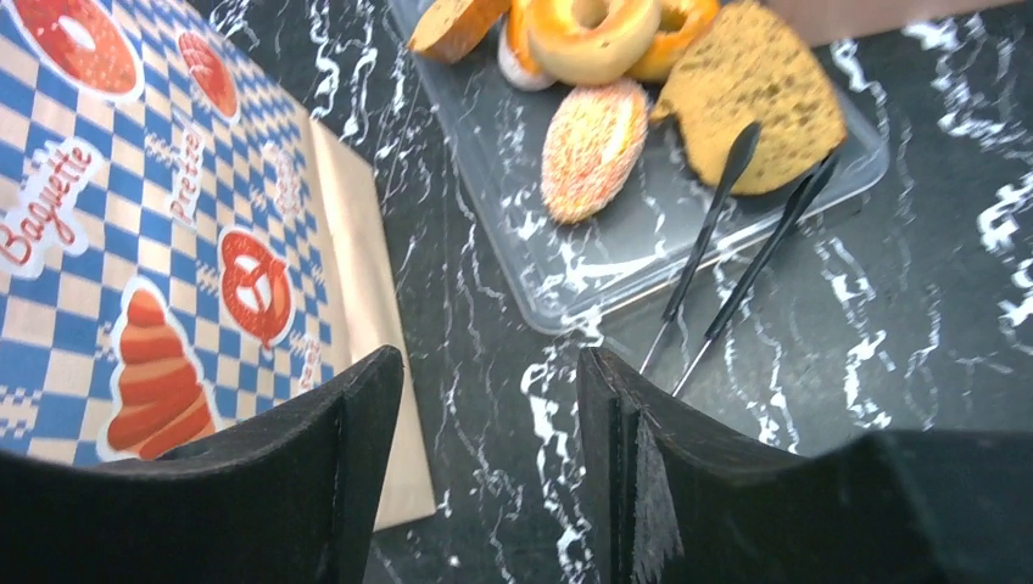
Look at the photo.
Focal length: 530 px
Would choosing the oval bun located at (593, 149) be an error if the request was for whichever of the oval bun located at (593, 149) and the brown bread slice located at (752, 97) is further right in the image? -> yes
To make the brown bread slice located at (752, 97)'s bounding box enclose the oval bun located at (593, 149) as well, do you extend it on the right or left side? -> left
